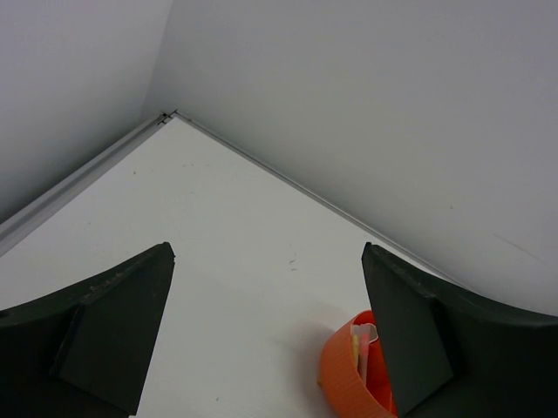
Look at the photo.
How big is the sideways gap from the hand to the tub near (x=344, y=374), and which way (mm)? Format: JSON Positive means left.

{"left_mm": -87}

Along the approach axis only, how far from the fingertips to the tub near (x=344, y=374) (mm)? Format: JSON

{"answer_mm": 35}

